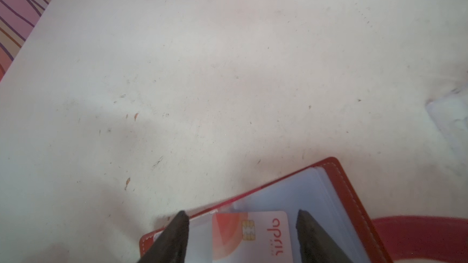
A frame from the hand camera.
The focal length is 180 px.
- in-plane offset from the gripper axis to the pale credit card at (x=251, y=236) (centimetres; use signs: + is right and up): (1, -4)
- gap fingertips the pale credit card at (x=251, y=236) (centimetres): 4
